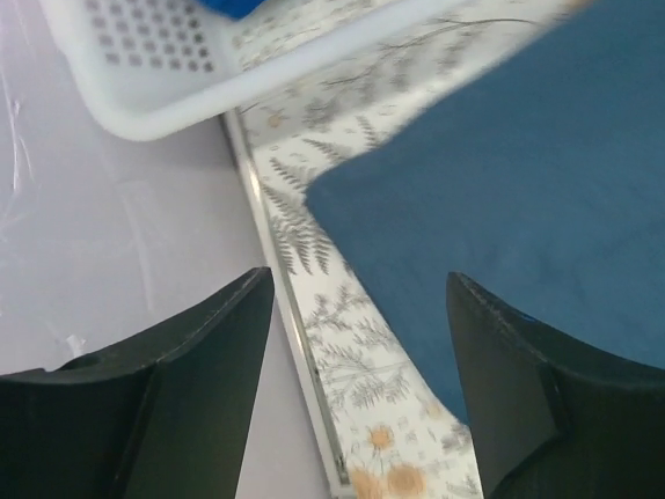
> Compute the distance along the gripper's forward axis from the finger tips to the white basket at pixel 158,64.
16.1 cm
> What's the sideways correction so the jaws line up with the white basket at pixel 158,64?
left 12.0 cm
